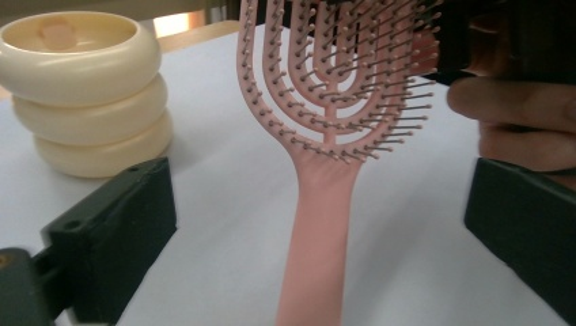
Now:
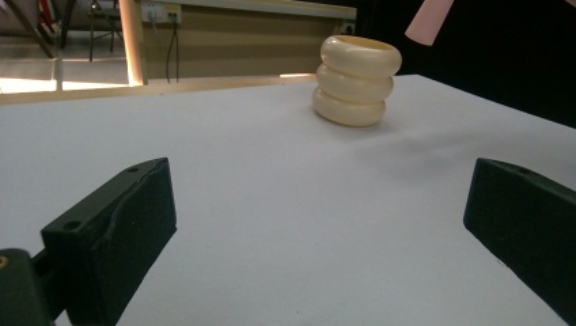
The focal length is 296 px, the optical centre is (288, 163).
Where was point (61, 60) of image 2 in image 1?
out of view
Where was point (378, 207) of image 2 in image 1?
out of view
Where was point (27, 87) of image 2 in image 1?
out of view
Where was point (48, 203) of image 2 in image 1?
out of view
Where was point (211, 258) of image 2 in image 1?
out of view
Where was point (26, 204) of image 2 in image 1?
out of view
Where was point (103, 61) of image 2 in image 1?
out of view
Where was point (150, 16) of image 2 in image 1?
out of view
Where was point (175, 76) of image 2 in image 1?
out of view
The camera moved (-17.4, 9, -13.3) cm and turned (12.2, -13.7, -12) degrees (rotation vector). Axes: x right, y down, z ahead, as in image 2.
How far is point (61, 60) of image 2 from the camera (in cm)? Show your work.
In image 1: out of view, so can't triangulate
Estimated depth: about 256.4 cm
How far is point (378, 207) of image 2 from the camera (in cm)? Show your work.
In image 1: out of view, so can't triangulate
Estimated depth: about 25.6 cm
